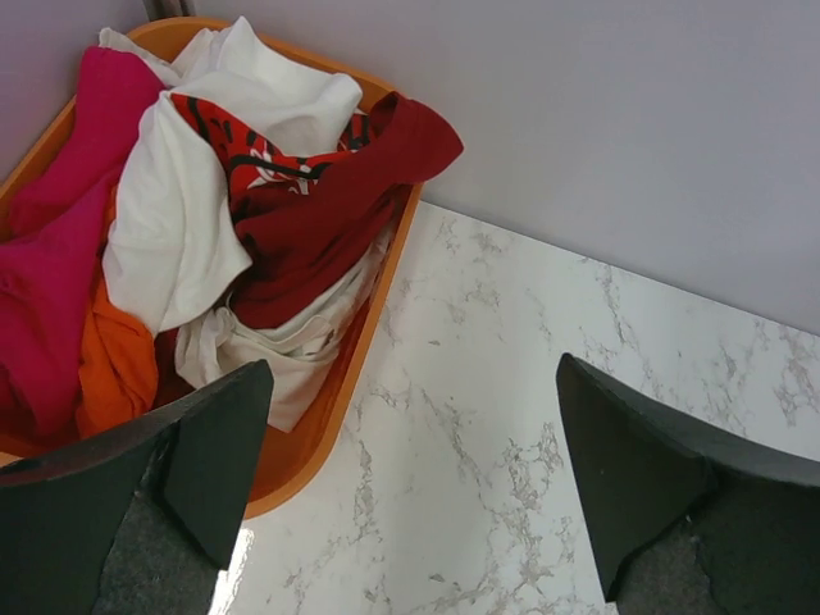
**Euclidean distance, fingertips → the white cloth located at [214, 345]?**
Roughly 276 mm

